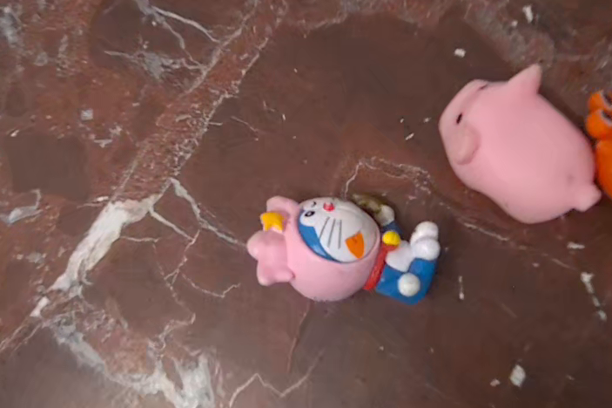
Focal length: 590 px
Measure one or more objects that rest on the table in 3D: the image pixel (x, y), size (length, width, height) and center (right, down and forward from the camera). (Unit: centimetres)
1. pink Doraemon figurine: [327, 248]; [5.2, 2.7, 2.8]; [1.2, 1.3, 17.3] cm

